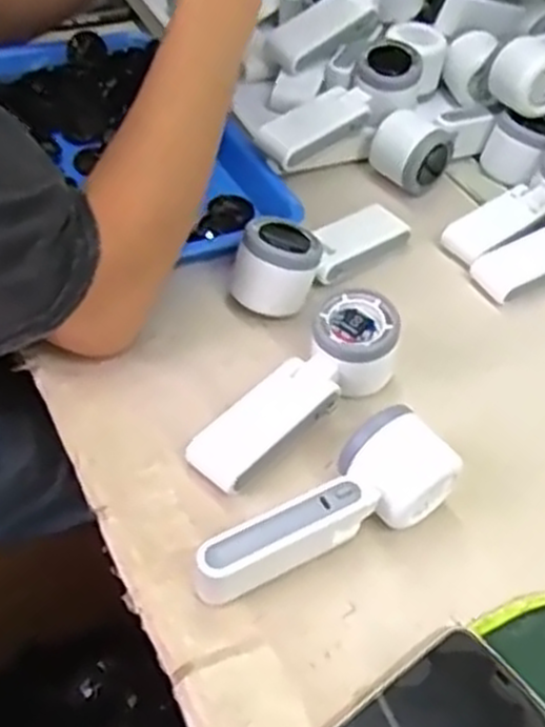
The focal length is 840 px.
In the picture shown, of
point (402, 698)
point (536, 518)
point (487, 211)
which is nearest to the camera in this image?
point (402, 698)

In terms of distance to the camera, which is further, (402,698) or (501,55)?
(501,55)

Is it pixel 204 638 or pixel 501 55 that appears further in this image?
pixel 501 55

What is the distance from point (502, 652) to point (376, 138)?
0.47m

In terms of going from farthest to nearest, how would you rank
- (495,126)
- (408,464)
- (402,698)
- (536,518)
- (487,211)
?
(495,126)
(487,211)
(536,518)
(408,464)
(402,698)

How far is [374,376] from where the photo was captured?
1.871ft

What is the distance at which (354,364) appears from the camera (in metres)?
0.56

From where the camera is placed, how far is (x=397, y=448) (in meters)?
0.48

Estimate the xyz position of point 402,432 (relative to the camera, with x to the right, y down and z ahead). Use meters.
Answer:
(0.076, 0.041, 0.485)

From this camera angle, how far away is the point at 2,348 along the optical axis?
0.54 meters

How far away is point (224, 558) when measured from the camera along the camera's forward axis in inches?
17.29

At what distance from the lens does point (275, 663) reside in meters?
0.44

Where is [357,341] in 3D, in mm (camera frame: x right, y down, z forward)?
(56, -14, 550)

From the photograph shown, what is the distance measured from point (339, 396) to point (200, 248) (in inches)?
6.38

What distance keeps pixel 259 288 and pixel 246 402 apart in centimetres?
10.5

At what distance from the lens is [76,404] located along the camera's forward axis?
556 millimetres

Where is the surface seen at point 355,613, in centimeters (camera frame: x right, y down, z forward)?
(4.6, 14.0, 46.2)

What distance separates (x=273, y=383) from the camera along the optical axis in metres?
0.54

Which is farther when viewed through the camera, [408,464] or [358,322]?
[358,322]

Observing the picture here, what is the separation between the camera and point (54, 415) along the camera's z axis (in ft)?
1.80

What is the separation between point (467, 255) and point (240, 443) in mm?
282

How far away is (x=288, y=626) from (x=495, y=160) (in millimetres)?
522

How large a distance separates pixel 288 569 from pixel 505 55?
0.51 m
